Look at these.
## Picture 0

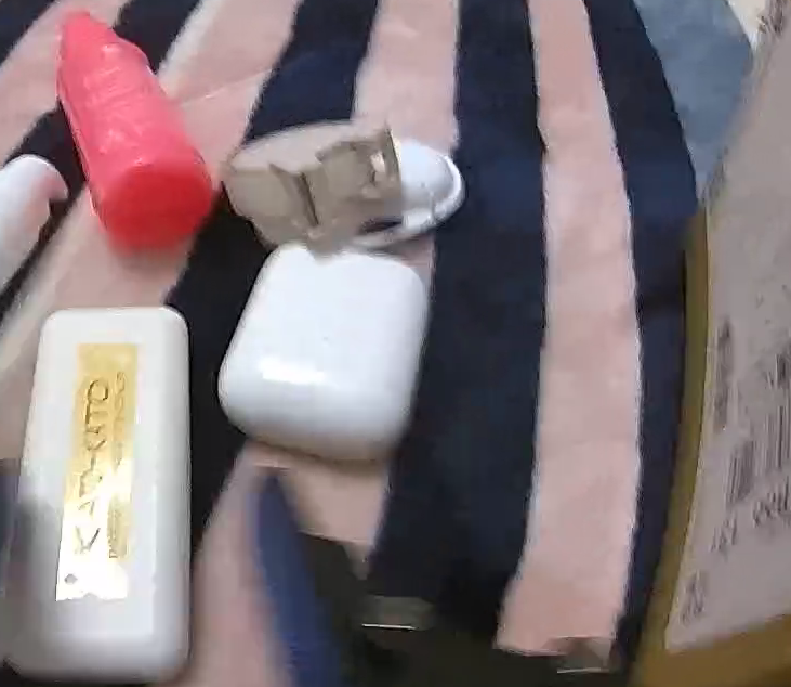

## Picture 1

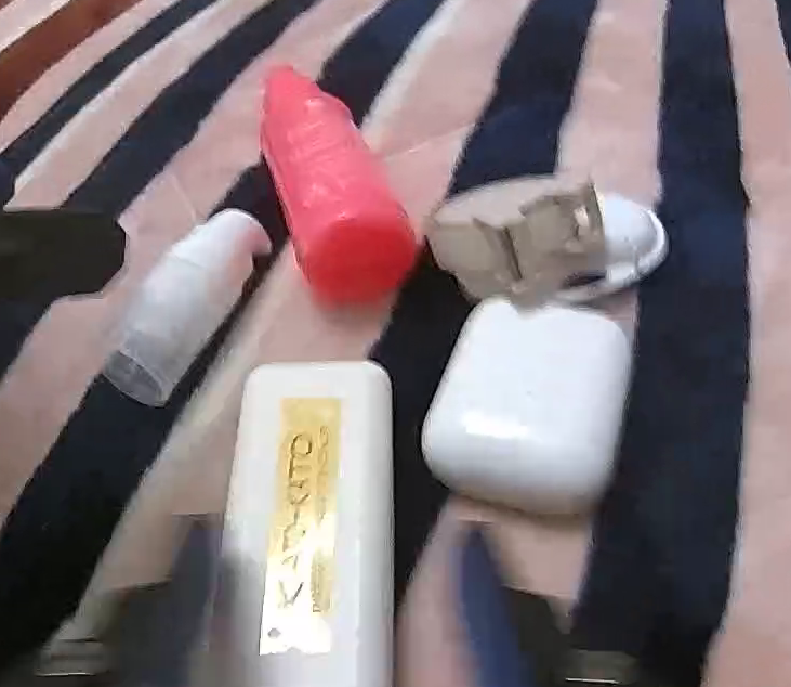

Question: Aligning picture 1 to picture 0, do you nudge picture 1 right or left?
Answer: left

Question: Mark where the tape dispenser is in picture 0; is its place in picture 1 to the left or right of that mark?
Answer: right

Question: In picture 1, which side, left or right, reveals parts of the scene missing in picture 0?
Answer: left

